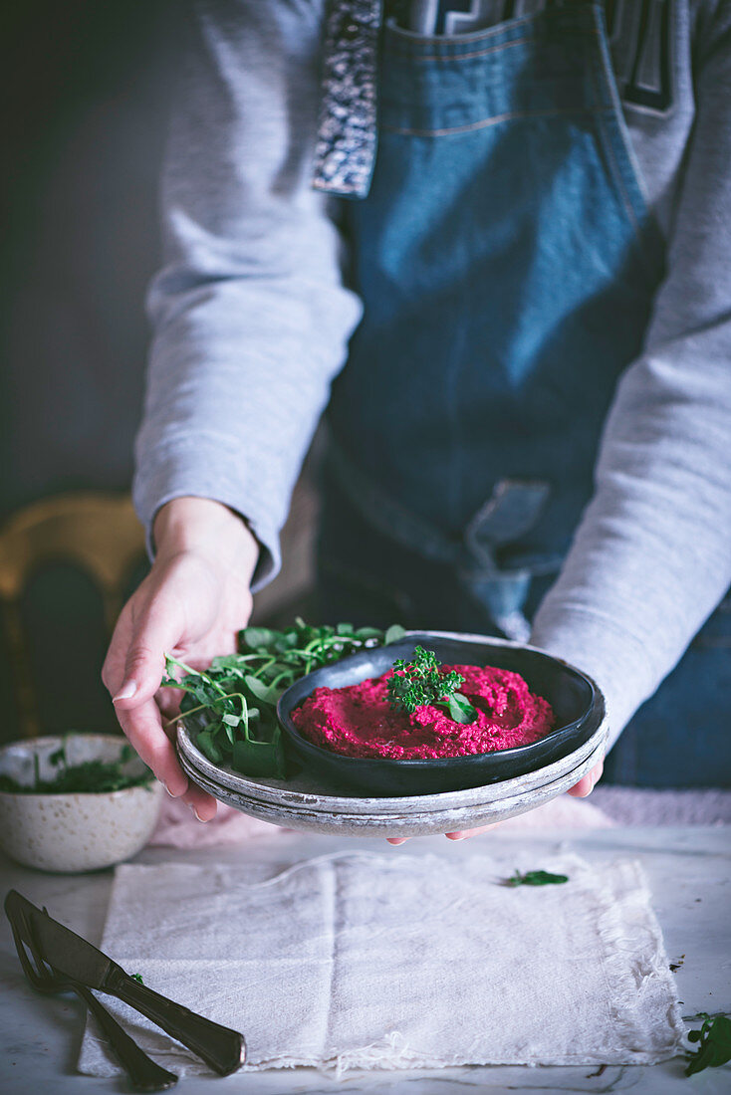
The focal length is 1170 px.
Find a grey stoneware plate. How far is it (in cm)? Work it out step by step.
Location: (400, 809)
Edges: (196, 783), (598, 760)
Apparent size = √((598 - 196)² + (783 - 760)²) = 403 px
Actual size ≈ 22.4 cm
Depth = focal length × actual size / apparent size = 1170 × 22.4 / 403 = 65.0 cm
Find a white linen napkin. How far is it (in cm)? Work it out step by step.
Location: (399, 961)
Edges: (106, 948), (666, 970)
Apparent size = √((666 - 106)² + (970 - 948)²) = 560 px
Actual size ≈ 35.4 cm
Depth = focal length × actual size / apparent size = 1170 × 35.4 / 560 = 74.0 cm
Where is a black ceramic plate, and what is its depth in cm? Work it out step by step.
Location: (448, 769)
Edges: (284, 735), (596, 702)
Apparent size = √((596 - 284)² + (735 - 702)²) = 314 px
Actual size ≈ 18.5 cm
Depth = focal length × actual size / apparent size = 1170 × 18.5 / 314 = 68.9 cm
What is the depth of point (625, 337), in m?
1.045
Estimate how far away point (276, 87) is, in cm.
101.0
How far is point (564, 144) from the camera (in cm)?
96.8
